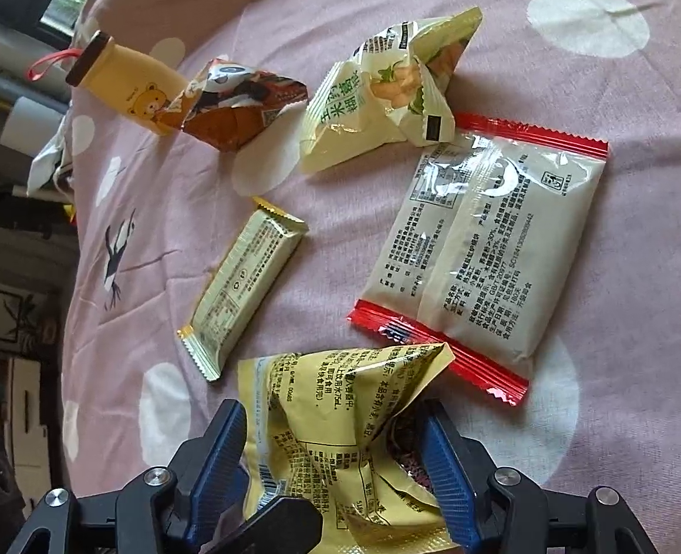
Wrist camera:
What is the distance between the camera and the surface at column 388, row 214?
About 14.8 centimeters.

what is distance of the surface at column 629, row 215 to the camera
About 9.1 centimeters.

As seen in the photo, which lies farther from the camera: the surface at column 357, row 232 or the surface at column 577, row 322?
The surface at column 357, row 232.

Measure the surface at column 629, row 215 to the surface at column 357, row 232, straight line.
About 10.9 centimeters.

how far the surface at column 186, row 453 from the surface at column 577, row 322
About 12.1 centimeters.

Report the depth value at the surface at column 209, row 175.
About 24.3 centimeters.

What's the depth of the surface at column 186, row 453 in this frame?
About 8.3 centimeters.

